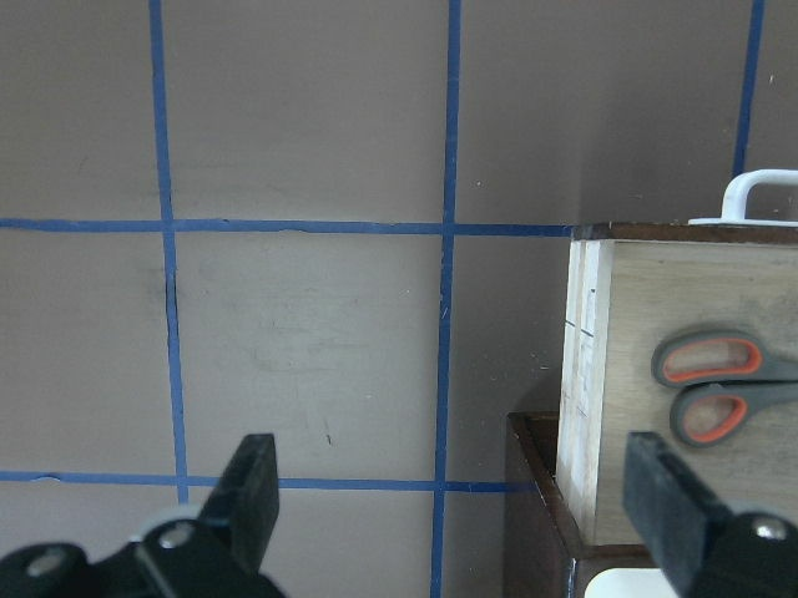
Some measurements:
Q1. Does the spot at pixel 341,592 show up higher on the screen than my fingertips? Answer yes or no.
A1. No.

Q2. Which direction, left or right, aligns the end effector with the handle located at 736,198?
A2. Right, judging by the image.

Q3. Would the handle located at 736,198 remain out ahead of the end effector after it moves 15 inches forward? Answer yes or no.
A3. No.

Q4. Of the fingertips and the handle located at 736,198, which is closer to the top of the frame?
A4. The handle located at 736,198 is nearer the top of the frame than the fingertips.

